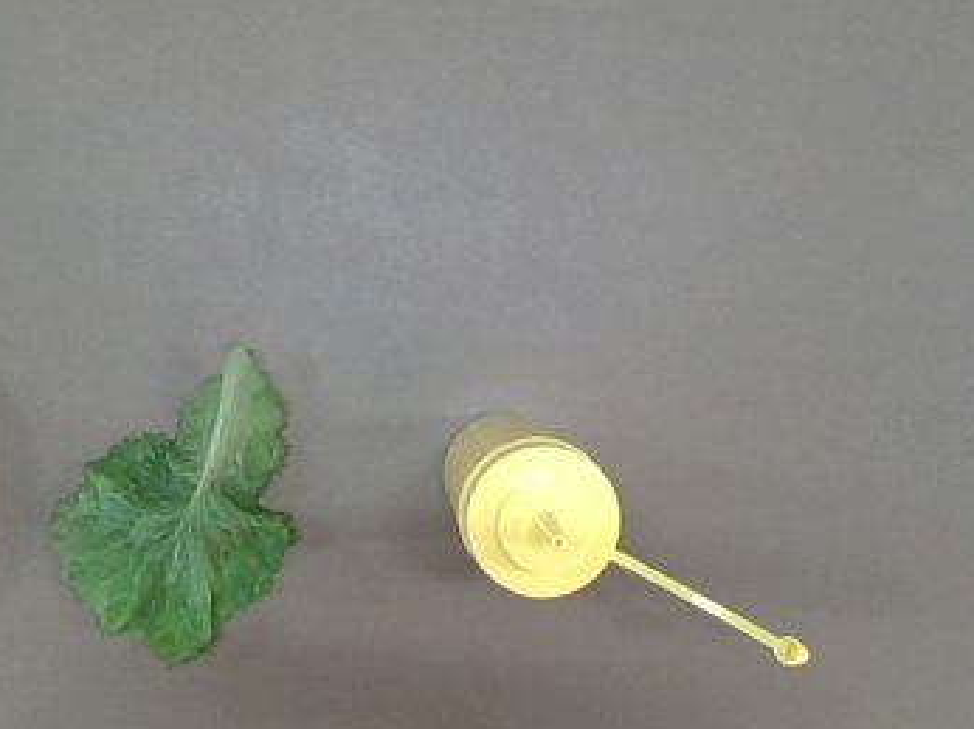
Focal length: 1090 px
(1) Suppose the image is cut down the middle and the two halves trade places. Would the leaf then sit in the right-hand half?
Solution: yes
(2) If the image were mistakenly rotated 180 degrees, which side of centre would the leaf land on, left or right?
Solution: right
